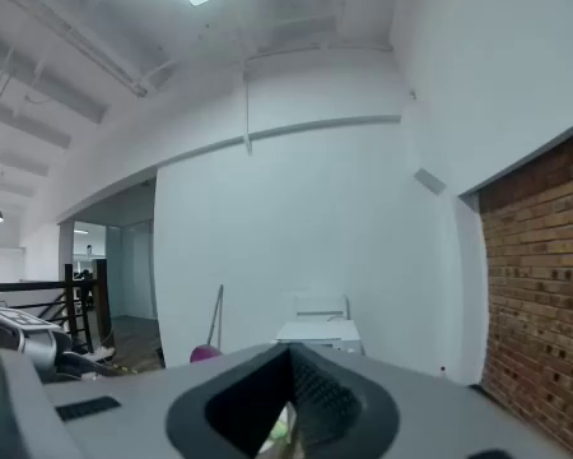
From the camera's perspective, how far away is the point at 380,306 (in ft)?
3.680

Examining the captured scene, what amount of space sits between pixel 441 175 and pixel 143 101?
3214 millimetres

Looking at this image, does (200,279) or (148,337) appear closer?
(200,279)

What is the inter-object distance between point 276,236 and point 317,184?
0.466 meters

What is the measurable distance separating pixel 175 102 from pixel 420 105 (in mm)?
2326

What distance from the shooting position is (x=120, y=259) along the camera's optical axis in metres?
3.618

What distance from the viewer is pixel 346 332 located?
90.1 cm

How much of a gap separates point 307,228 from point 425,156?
96.1 cm

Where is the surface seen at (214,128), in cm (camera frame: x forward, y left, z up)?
(154.7, 62.5, 88.8)

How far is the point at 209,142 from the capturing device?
60.19 inches

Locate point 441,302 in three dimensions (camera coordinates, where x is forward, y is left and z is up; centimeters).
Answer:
(103.3, -105.2, -48.1)

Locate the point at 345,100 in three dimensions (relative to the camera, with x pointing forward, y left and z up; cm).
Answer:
(135.9, -46.0, 103.7)

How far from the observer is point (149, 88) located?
182.3cm

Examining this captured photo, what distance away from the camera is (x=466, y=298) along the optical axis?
869 millimetres

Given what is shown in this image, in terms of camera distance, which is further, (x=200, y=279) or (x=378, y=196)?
(x=200, y=279)

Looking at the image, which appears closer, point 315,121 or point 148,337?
point 315,121

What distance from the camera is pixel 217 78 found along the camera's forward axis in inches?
66.39

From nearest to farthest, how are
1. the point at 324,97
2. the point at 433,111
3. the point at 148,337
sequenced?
1. the point at 433,111
2. the point at 324,97
3. the point at 148,337

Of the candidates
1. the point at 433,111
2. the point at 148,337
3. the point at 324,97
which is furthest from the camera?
the point at 148,337

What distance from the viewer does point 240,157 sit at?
1.498 meters

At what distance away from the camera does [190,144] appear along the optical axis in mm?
1572

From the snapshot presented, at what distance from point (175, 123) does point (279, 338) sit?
2.110 metres

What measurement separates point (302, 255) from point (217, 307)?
0.749 m
